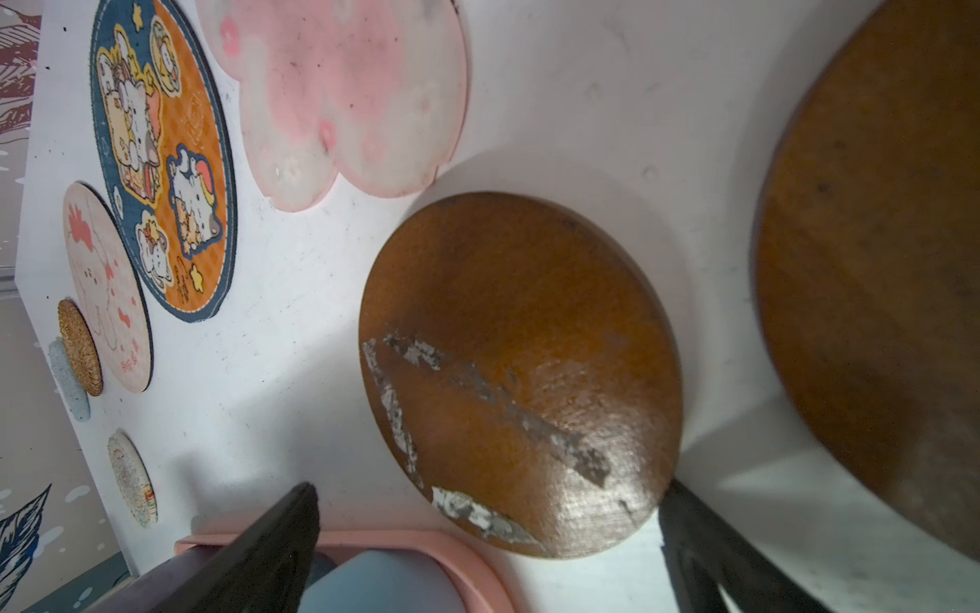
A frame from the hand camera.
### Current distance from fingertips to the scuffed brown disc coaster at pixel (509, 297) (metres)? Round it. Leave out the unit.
0.05

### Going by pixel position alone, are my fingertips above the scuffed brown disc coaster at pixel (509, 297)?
no

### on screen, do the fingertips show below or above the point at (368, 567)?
above

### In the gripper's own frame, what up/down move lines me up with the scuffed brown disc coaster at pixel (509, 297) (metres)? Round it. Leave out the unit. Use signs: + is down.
-0.05

